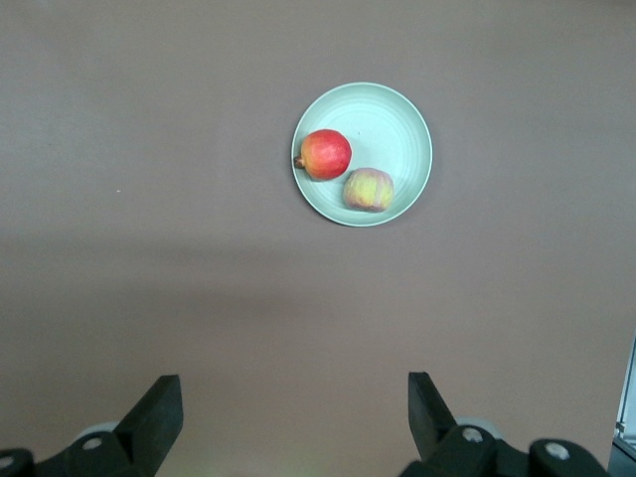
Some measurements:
Is the red fruit at a distance of less than 700 mm from the tips of the gripper fingers? Write 1 for yes and 0 for no.
1
